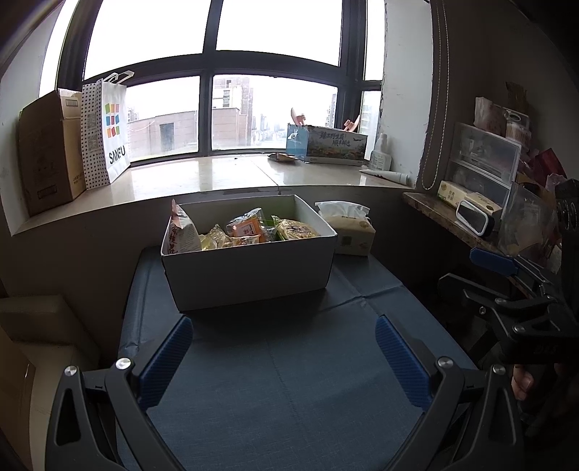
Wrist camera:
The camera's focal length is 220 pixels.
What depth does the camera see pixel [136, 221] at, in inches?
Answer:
The distance from the camera to pixel [136, 221] is 18.1 in.
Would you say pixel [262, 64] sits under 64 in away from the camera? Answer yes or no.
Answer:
Yes.
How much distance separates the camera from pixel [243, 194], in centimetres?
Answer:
From the lens, pixel [243, 194] is about 53.8 cm away.
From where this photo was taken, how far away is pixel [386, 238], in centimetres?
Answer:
The range from the camera to pixel [386, 238] is 79.9 cm.
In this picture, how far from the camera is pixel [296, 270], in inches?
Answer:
Looking through the camera, pixel [296, 270] is about 15.0 in away.
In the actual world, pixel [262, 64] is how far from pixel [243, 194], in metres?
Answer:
Pixel [243, 194] lies at a distance from pixel [262, 64] of about 0.748 m.
